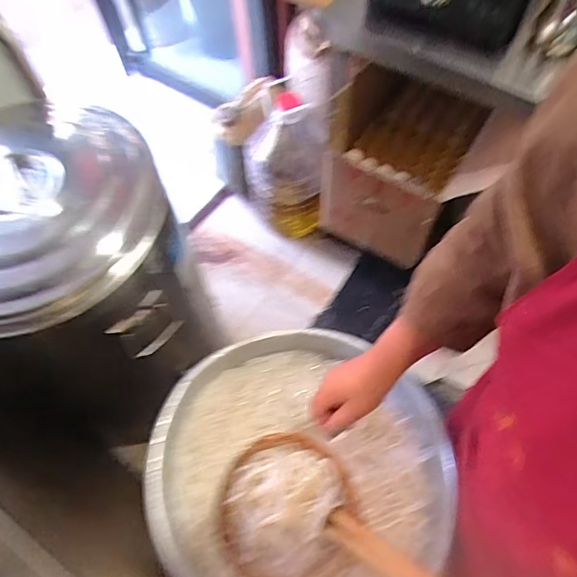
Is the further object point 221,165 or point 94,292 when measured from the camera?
point 221,165

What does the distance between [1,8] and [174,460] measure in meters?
1.84

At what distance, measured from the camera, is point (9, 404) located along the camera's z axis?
915mm

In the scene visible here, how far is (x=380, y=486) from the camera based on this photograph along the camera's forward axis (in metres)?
0.70

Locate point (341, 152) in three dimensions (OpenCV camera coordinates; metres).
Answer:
(0.148, -0.379, 1.255)

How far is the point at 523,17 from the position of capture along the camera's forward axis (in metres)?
0.90

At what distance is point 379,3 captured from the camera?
97.4 cm

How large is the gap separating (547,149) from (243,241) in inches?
56.52

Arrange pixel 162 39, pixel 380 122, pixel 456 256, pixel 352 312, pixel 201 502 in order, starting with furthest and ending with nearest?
pixel 162 39
pixel 352 312
pixel 380 122
pixel 201 502
pixel 456 256

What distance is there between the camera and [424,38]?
2.978 feet

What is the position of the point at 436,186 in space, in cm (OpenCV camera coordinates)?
(41.4, -28.3, 125.4)

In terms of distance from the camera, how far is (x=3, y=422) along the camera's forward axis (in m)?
0.93

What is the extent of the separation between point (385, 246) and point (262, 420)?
0.79 meters

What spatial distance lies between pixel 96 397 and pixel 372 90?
40.68 inches

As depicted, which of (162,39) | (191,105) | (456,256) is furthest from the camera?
(162,39)

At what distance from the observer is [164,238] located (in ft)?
2.49

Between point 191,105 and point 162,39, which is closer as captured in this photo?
point 191,105

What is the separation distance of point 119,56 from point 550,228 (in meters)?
2.05

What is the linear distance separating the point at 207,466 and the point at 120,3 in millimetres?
1800

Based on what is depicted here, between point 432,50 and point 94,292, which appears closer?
point 94,292

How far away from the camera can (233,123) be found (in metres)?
1.51

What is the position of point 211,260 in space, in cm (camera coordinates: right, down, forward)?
(-27.0, -9.8, 159.5)

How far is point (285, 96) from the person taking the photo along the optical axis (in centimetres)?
140.8
